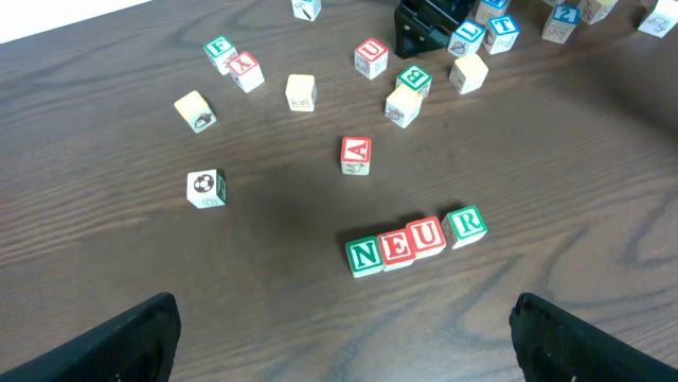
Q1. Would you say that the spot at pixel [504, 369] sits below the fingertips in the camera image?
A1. Yes.

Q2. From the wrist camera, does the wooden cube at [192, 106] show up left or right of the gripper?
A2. Confirmed: left.

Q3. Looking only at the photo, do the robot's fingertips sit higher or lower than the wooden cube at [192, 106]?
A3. In the photo, the robot's fingertips appear lower than the wooden cube at [192, 106].

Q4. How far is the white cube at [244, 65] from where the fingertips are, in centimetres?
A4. Close to 38.2 cm.

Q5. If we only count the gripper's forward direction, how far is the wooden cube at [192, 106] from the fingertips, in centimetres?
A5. Roughly 32.0 cm.

